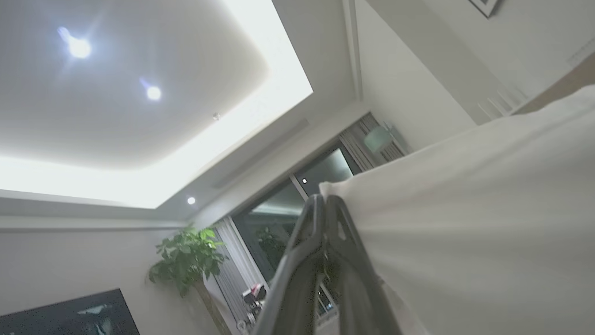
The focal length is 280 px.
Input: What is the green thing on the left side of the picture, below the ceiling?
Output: It is a leafy plant.
Input: Estimate how far from the lens the spot at (186, 259) is.
Output: approximately 341 cm
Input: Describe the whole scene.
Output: This is a tilted, upward view of a bright room with a recessed ceiling lit around its edges. A gripper holds up a large piece of white cloth on the right, in front of a window with curtains. On the left there are a leafy plant and a dark screen by the wall.
Input: How far into the scene is the spot at pixel (397, 36), counting from the camera?
Output: approximately 192 cm
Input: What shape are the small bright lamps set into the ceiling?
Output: Small and round
Input: Does the gap between the lens and the dark screen at (53, 334) exceed 400 cm? Yes or no?
Output: no
